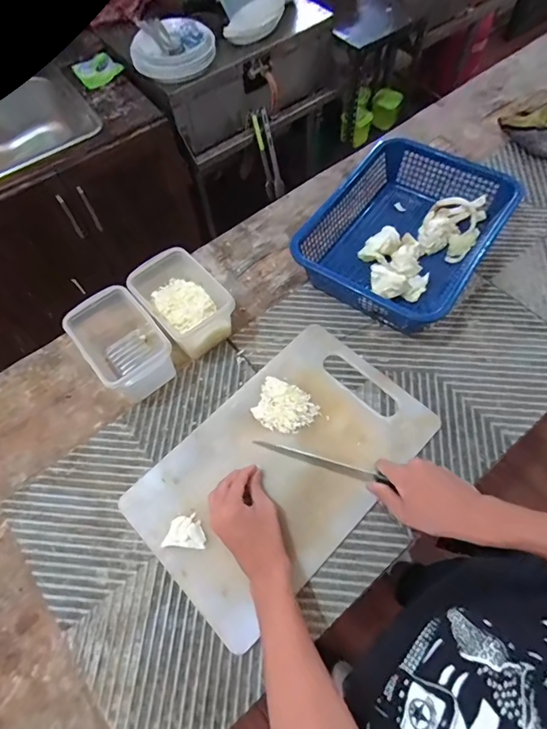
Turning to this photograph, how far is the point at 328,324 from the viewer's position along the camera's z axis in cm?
70.0

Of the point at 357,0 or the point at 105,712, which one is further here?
the point at 357,0

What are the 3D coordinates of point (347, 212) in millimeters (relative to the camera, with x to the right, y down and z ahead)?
(135, -278, 790)

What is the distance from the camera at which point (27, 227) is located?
1.151m

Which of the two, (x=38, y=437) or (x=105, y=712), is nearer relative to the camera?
(x=105, y=712)

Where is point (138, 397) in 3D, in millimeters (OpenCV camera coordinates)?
(-206, 51, 660)

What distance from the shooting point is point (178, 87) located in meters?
1.134

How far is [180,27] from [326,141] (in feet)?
2.010

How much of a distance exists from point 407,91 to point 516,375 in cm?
167.0

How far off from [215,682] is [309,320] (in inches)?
19.63

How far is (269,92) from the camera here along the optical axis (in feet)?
4.140

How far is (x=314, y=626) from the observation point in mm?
506

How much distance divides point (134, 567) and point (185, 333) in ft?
1.075

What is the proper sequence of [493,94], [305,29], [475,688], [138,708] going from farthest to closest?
[305,29]
[493,94]
[138,708]
[475,688]

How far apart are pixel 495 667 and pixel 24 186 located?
4.201 feet

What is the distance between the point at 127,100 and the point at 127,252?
1.319 ft

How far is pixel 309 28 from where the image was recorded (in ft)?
4.186

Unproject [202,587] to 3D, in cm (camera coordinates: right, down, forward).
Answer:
(-8.7, 27.5, 53.1)

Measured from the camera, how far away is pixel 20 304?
1.281 metres

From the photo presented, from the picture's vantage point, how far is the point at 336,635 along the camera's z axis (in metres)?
1.255

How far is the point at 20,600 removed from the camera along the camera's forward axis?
55.1 centimetres

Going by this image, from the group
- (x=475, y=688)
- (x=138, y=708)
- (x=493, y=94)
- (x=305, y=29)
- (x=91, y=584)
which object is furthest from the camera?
(x=305, y=29)

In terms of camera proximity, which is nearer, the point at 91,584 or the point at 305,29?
the point at 91,584
